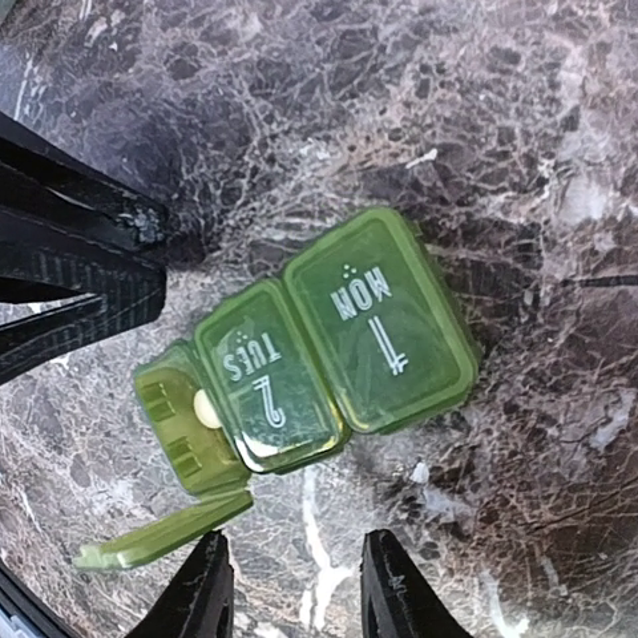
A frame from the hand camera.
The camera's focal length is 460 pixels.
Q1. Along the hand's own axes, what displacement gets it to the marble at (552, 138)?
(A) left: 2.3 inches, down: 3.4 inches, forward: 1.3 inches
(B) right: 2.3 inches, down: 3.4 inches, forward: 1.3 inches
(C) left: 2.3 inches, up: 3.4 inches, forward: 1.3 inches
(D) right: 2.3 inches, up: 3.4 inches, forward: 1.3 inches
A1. (D) right: 2.3 inches, up: 3.4 inches, forward: 1.3 inches

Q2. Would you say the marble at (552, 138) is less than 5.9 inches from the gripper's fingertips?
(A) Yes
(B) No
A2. (A) Yes

